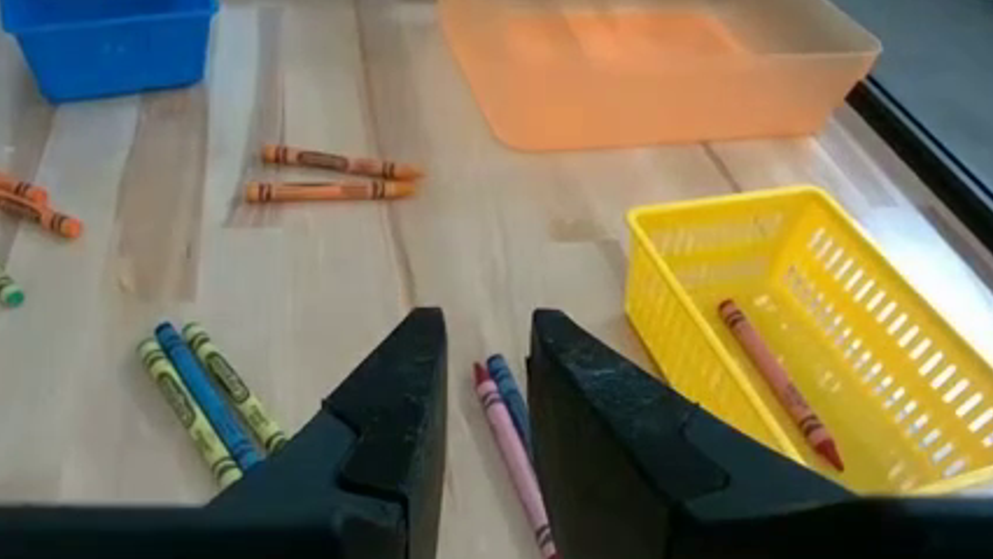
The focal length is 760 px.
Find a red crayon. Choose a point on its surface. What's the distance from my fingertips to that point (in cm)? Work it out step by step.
Where the fingertips would meet: at (501, 355), depth: about 10.9 cm
Red crayon: at (730, 313), depth: about 37.0 cm
Forward = object depth - fingertip depth = 37.0 - 10.9 = 26.1 cm
Right of the fingertips: about 13.8 cm
Down from the fingertips: about 2.4 cm
Total distance = sqrt(forward^2 + right^2 + down^2) = sqrt(26.1^2 + 13.8^2 + 2.4^2) = 29.6 cm
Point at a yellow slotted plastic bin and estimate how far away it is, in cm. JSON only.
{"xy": [938, 429], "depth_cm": 31.5}
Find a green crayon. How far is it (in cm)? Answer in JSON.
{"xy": [5, 289], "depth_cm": 33.4}
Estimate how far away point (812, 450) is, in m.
0.32
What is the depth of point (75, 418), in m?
0.30
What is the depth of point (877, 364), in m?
0.34
